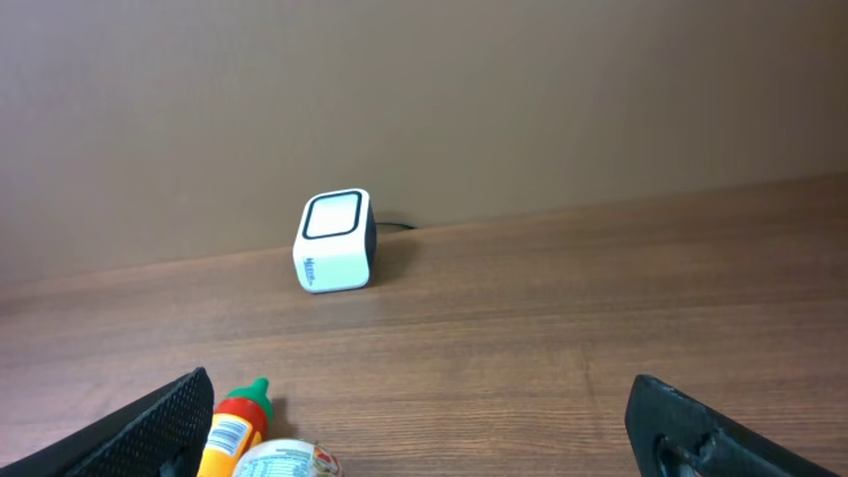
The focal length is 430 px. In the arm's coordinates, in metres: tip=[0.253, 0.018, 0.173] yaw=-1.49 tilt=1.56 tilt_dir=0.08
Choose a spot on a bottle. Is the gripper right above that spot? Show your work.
Bottle: at (245, 411)
Going straight down, the gripper lands: below the image
Offset right in the image ≈ -0.158 m
Offset up in the image ≈ 0.156 m
Image right, in the arm's axes = (cos(yaw), sin(yaw)) = (cos(-1.49), sin(-1.49)) = (0.081, -0.997)
Image up, in the arm's axes = (-sin(yaw), cos(yaw)) = (0.997, 0.081)
Move = offset right × image right + offset up × image up = -0.158 × (0.081, -0.997) + 0.156 × (0.997, 0.081) = (0.143, 0.170) m
Goal = tip + move = (0.253, 0.018) + (0.143, 0.170) = (0.396, 0.188) m
Distance to move = √(0.143² + 0.170²) = 0.222 m
Lined up (within 0.02 m)? 0.222 ≥ 0.02, so no
